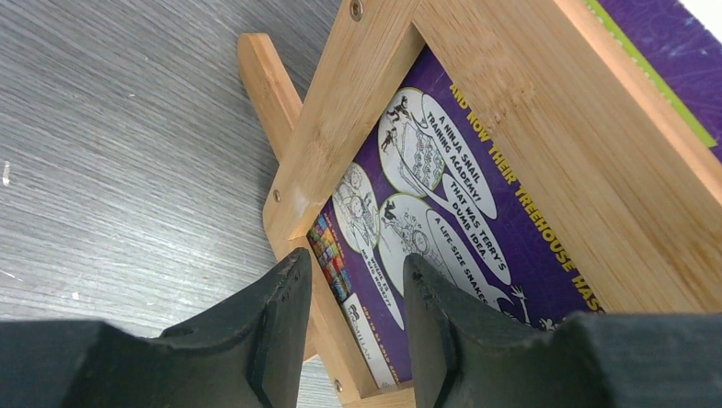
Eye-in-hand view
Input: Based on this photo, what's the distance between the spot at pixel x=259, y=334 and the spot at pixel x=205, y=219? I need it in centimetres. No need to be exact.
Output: 17 cm
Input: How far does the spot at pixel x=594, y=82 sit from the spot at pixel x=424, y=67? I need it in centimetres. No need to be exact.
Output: 5 cm
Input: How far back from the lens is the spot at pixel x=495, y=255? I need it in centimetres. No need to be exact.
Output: 11 cm
